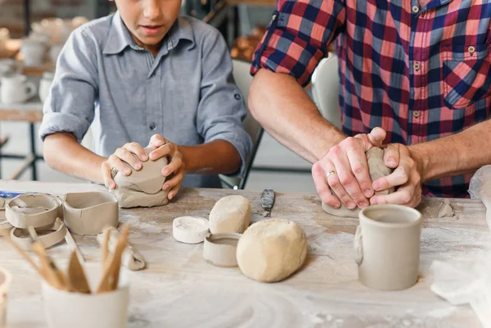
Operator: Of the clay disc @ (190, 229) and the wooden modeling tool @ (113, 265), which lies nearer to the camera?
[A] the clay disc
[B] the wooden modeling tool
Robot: B
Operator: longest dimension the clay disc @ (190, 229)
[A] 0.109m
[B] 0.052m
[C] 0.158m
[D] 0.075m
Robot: B
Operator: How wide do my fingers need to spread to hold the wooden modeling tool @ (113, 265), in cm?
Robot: 1.7cm.
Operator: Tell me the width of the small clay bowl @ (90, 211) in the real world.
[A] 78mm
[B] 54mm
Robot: A
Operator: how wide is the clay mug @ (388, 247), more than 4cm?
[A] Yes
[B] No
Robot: A
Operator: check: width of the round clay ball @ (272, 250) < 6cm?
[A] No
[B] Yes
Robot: A
